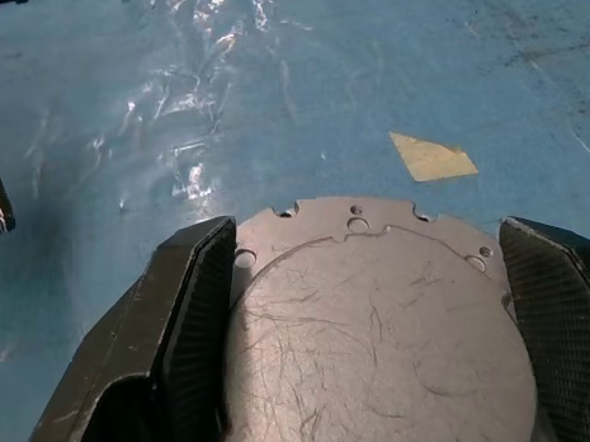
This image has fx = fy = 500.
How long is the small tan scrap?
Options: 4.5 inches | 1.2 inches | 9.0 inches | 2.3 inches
1.2 inches
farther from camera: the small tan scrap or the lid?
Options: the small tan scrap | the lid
the small tan scrap
